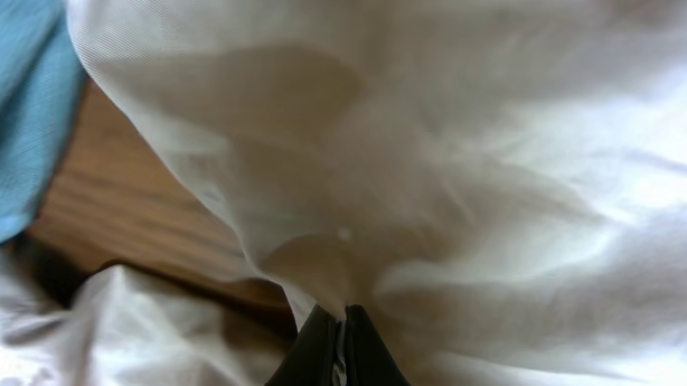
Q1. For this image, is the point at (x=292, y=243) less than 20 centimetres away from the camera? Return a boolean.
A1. true

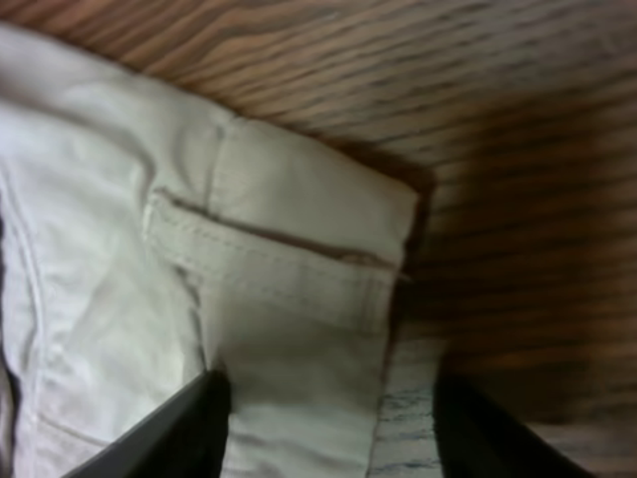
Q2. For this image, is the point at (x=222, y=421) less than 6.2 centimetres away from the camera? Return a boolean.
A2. false

